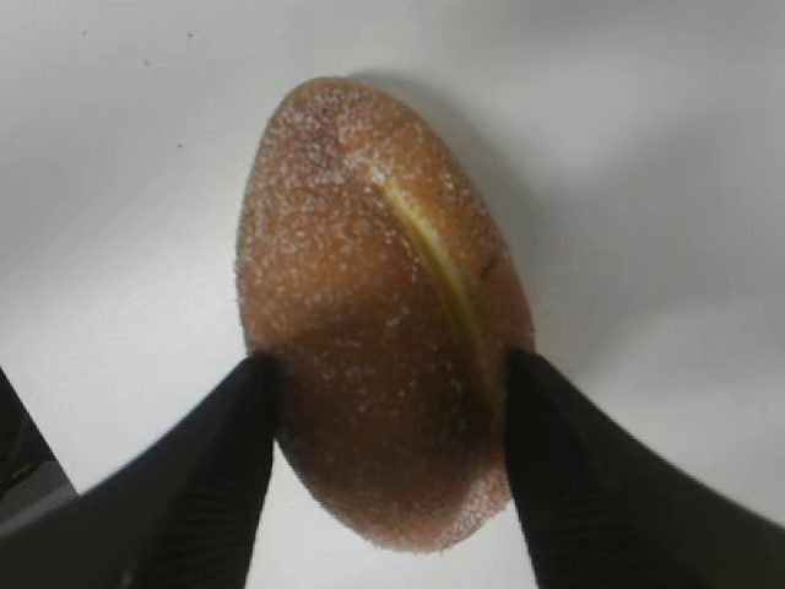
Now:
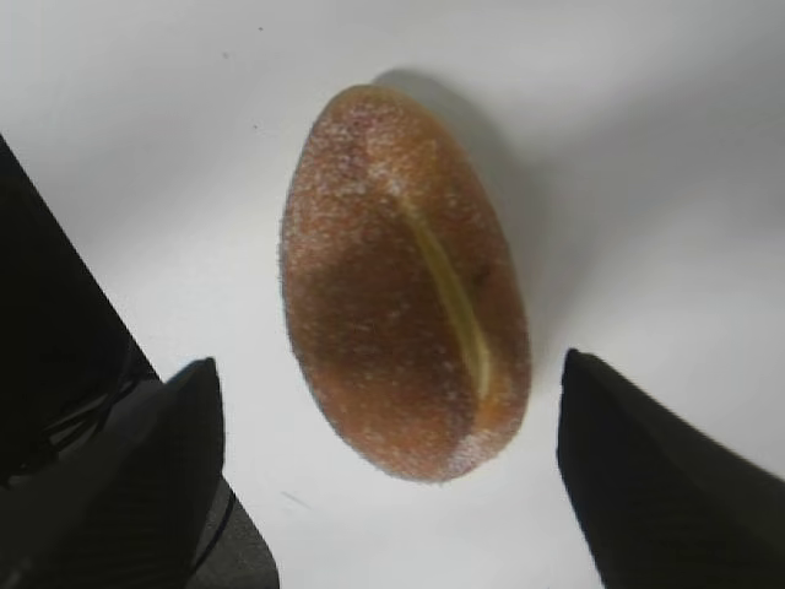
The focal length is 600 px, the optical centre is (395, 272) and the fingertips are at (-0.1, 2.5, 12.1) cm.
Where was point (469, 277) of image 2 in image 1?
[474, 271]
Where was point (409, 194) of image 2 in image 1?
[396, 179]
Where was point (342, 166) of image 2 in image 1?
[313, 155]
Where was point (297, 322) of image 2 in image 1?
[266, 348]
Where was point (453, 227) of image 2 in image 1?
[452, 213]
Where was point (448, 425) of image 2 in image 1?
[458, 464]
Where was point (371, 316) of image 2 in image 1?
[363, 327]
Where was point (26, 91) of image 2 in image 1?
out of view
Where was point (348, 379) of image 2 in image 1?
[337, 415]
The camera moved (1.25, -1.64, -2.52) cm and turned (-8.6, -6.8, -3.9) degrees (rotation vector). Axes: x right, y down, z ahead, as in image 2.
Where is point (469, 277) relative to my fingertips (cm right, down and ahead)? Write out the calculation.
Same point in image 1: (474, 271)
Lens distortion: small
Corrected for the turn = (474, 271) rotated by (8.6, 6.8, 3.9) degrees = (552, 187)
Shift in y = 187 - 277 = -90 px
Pixels from centre = 187 - 272 = -85 px
Depth = (focal length × move down - pixels from centre × move ahead) / shift = (600 × (-1.64) - (-85) × (-2.52)) / (-90) = (-984 - 214.2) / (-90) = -1198.2 / (-90) = 13.3 cm
Right of the camera = (x - centre x) × depth / focal length = (469 - 395) × 13.3 / 600 = 1.6 cm
Down from the camera = (y - centre y) × depth / focal length = (277 - 272) × 13.3 / 600 = 0.1 cm
From the fingertips = (right, down, depth) - fingertips = (1.6, 0.1, 13.3) - (-0.1, 2.5, 12.1) = (1.7, -2.4, 1.2) cm
Would closing now pinch that exact spot? no
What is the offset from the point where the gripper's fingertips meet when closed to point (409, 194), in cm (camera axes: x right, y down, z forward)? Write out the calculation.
Same point in image 1: (396, 179)
Lens distortion: small
Corrected for the turn = (396, 179) rotated by (8.6, 6.8, 3.9) degrees = (479, 85)
Shift in y = 85 - 194 = -109 px
Pixels from centre = 85 - 272 = -187 px
Depth = (focal length × move down - pixels from centre × move ahead) / shift = (600 × (-1.64) - (-187) × (-2.52)) / (-109) = (-984 - 471.24) / (-109) = -1455.24 / (-109) = 13.4 cm
Right of the camera = (x - centre x) × depth / focal length = (409 - 395) × 13.4 / 600 = 0.3 cm
Down from the camera = (y - centre y) × depth / focal length = (194 - 272) × 13.4 / 600 = -1.7 cm
From the fingertips = (right, down, depth) - fingertips = (0.3, -1.7, 13.4) - (-0.1, 2.5, 12.1) = (0.4, -4.2, 1.3) cm
Would closing now pinch that exact spot? no
